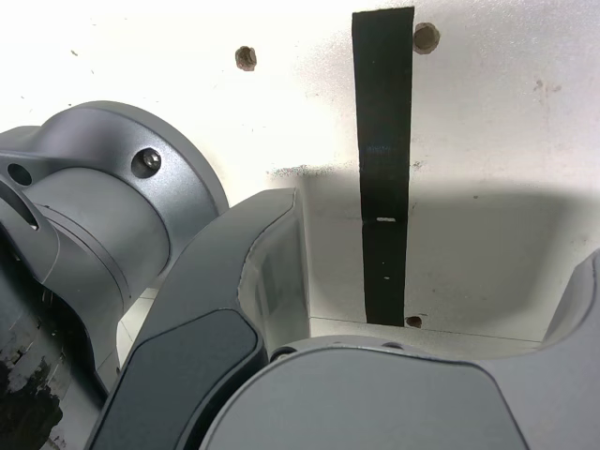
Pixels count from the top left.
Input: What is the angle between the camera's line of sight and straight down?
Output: 37°
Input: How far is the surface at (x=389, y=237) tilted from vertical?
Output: 90°
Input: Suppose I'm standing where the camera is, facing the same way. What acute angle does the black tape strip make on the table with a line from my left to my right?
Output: 82°
